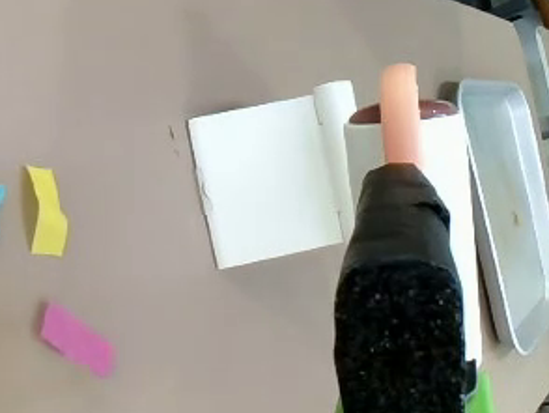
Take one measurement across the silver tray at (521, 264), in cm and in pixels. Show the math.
Physical span ≈ 36.2 cm
Edges: (482, 81), (538, 342)
Span in pixels = √((538 - 482)² + (342 - 81)²) = 267 px
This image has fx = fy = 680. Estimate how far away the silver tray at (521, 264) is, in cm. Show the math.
Distance from the camera = focal length × physical span / span in pixels = 680 × 36.2 / 267 = 92.2 cm
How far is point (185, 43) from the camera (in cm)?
45.3
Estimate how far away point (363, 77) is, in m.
0.658
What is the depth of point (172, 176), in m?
0.423
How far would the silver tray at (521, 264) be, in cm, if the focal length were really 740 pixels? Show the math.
Distance from the camera = focal length × physical span / span in pixels = 740 × 36.2 / 267 = 100.3 cm
